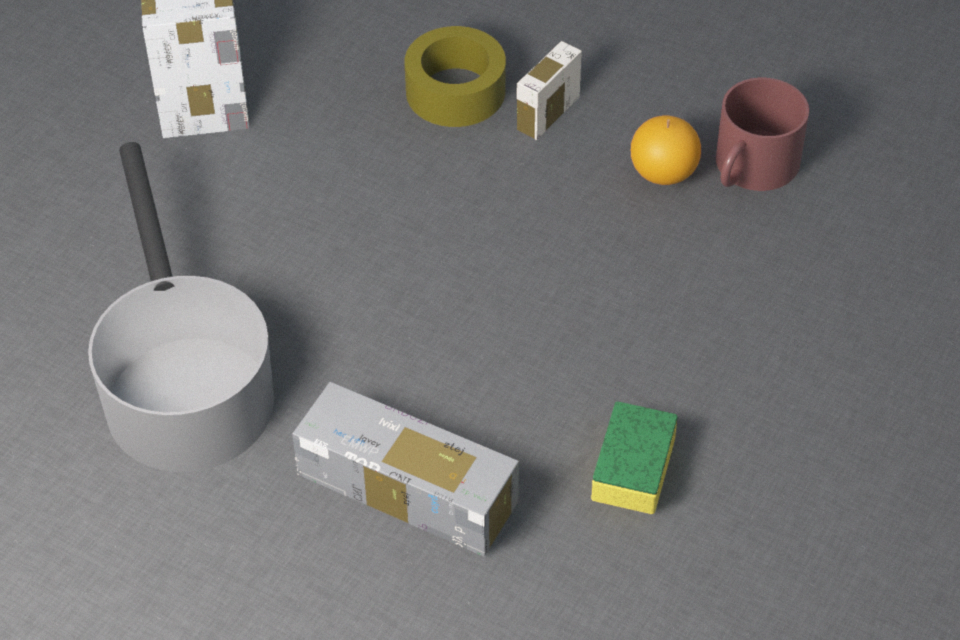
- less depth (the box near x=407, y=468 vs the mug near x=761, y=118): box
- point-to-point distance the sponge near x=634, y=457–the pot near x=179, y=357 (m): 0.47
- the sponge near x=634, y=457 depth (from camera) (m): 1.87
